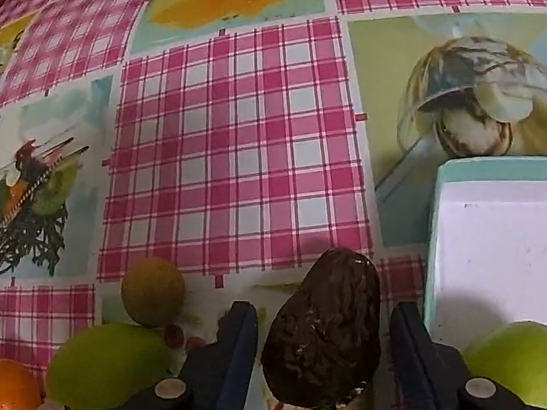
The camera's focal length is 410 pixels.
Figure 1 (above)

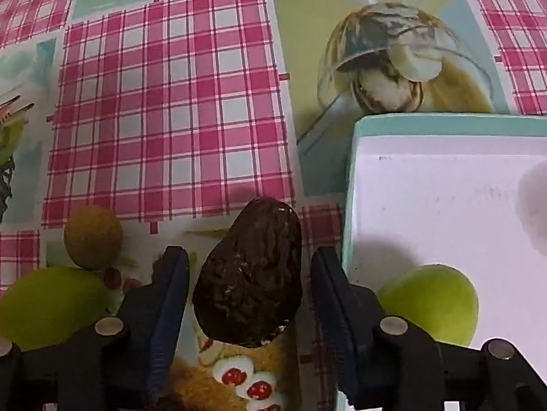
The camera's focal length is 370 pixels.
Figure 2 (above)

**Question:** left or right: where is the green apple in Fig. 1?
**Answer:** right

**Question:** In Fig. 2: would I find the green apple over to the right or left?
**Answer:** right

